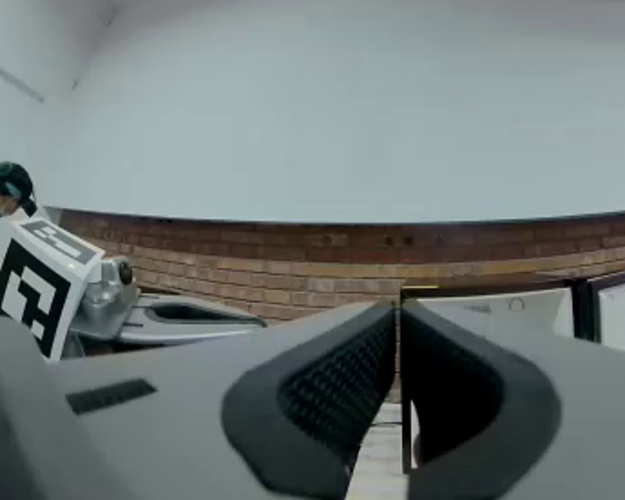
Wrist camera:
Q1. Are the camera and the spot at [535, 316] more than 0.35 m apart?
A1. yes

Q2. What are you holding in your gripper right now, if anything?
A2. Nothing that can be seen.

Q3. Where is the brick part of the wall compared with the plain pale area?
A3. The brick part is below the plain pale area.

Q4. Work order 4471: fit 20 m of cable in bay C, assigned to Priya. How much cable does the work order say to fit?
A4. The work order says to fit 20 m of cable.

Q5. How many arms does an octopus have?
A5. Eight arms.

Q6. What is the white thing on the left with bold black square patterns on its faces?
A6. It is a block or box with printed fiducial markers on it.

